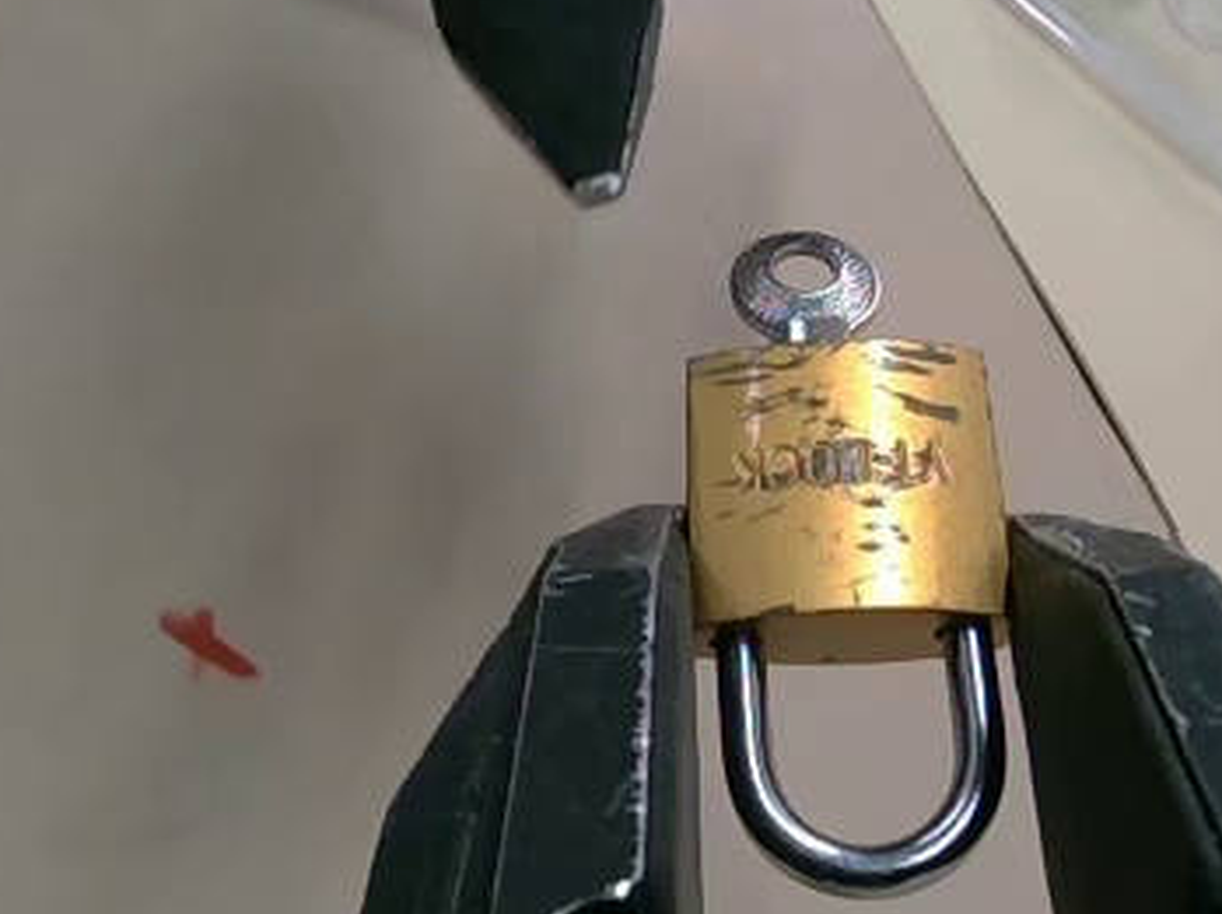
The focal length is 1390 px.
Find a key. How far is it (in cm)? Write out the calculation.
Pixel: (796, 285)
Opposite edges: (730, 288), (880, 288)
Span in pixels = 880 − 730 = 150 px
Physical span ≈ 1.3 cm
Distance from the camera = focal length × physical span / span in pixels = 1390 × 1.3 / 150 = 12.0 cm
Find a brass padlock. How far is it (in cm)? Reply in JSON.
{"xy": [842, 506], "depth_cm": 10.3}
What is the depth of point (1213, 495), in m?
0.353
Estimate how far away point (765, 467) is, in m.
0.106
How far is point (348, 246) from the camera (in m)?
0.264
